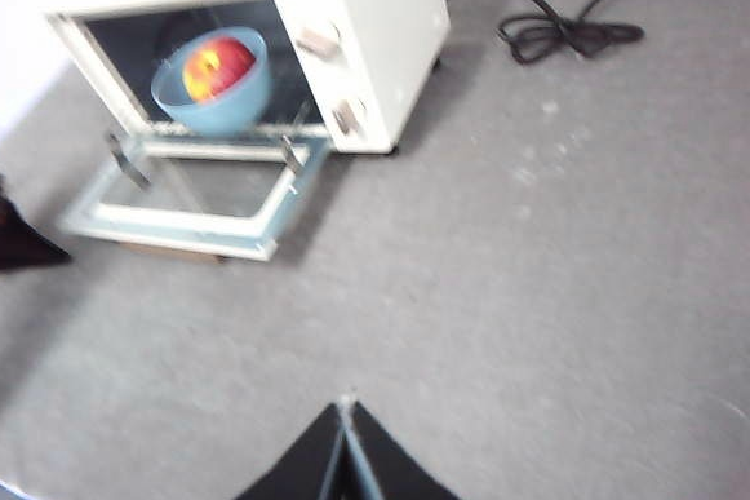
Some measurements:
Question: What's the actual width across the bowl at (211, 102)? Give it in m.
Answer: Approx. 0.124 m

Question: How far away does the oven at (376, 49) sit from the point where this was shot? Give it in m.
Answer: Approx. 0.526 m

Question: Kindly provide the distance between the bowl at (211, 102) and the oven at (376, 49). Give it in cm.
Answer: Approx. 15.7 cm

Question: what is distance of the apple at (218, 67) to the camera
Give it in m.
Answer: Approx. 0.545 m

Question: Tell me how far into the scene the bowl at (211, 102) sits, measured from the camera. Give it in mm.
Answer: Approx. 528 mm

